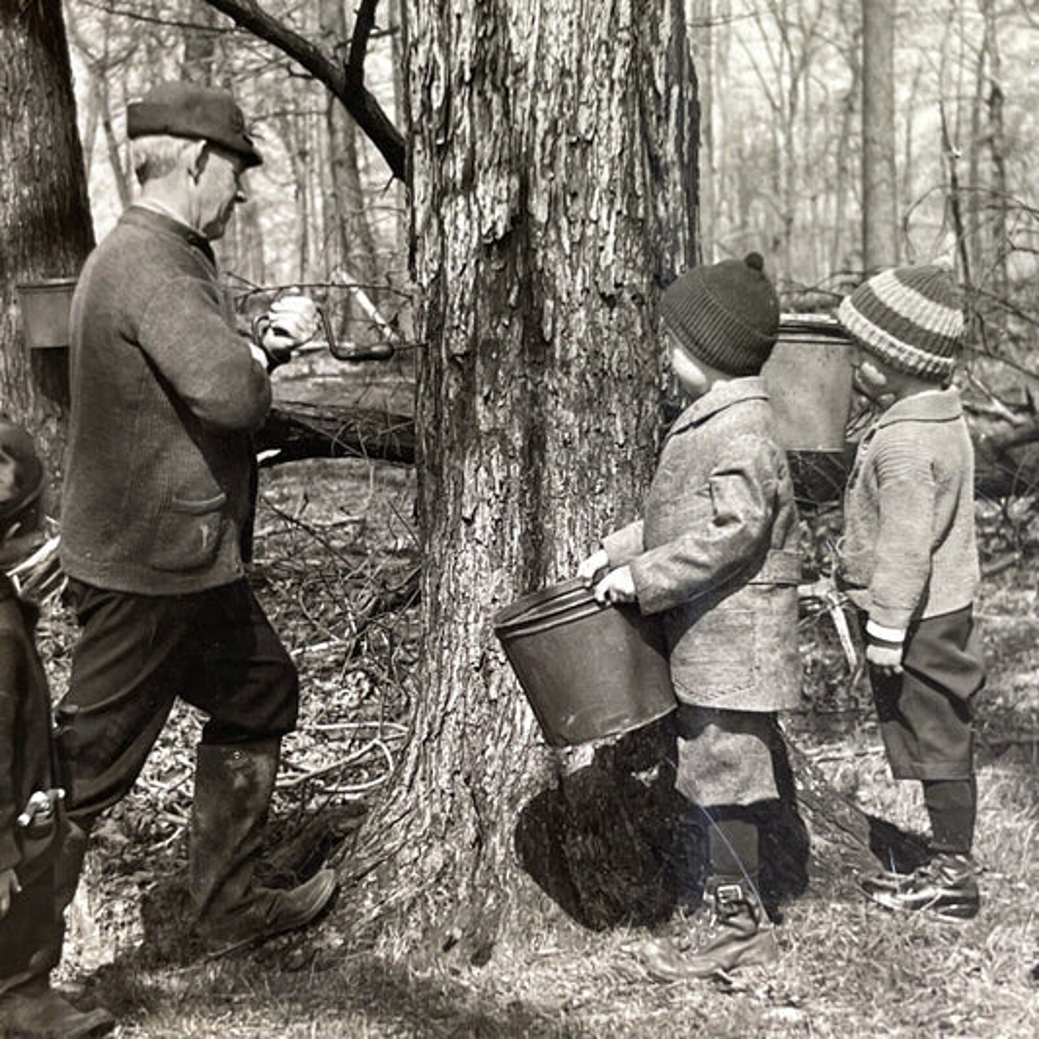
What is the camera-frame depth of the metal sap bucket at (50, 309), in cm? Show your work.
Edge pixels: (46, 280), (46, 350)
Real size across the line of sight ≈ 32.6 cm
Size in the image = 350 - 280 = 70 px
Focal length ≈ 1340 px
Depth = focal length × real size / size in the image = 1340 × 32.6 / 70 = 624.1 cm
